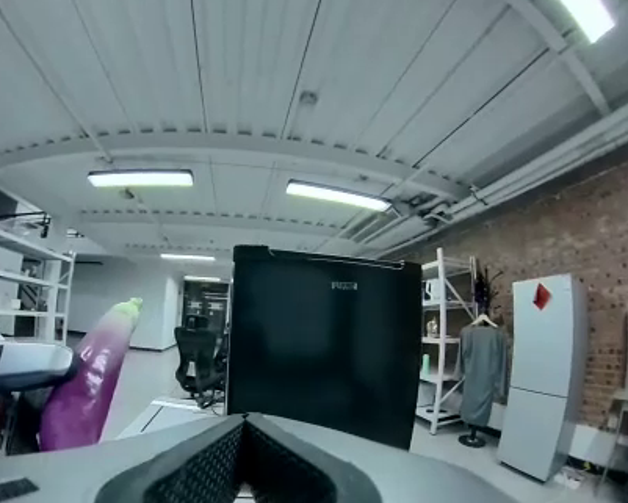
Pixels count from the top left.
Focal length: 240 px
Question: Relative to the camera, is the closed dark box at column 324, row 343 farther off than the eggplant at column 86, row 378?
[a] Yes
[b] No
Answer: a

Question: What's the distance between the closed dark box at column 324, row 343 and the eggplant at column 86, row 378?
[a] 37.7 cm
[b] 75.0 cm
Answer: a

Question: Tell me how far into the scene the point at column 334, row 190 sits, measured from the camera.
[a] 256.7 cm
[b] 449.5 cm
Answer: a

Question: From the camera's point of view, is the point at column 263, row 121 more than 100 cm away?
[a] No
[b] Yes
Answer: b

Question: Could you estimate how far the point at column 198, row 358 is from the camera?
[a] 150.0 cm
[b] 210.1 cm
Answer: b

